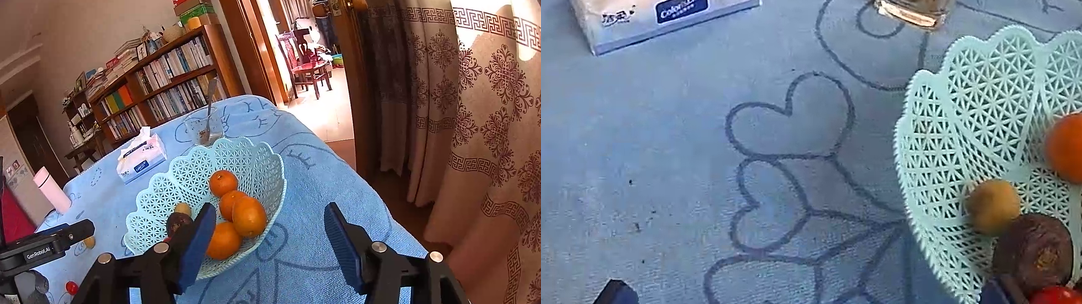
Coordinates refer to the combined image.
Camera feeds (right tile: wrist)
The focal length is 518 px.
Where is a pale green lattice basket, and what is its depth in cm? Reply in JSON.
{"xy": [1033, 88], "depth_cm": 28.0}
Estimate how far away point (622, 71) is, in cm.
30.7
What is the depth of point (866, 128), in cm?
28.6
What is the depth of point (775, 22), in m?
0.349
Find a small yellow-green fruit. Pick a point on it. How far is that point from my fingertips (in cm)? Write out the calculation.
Where the fingertips would meet: pixel (808, 280), depth: about 13.1 cm
Small yellow-green fruit: pixel (991, 206), depth: about 23.1 cm
Forward = object depth - fingertip depth = 23.1 - 13.1 = 10.0 cm
Right of the fingertips: about 8.6 cm
Down from the fingertips: about -0.6 cm
Distance = sqrt(forward^2 + right^2 + down^2) = sqrt(10.0^2 + 8.6^2 + (-0.6)^2) = 13.2 cm
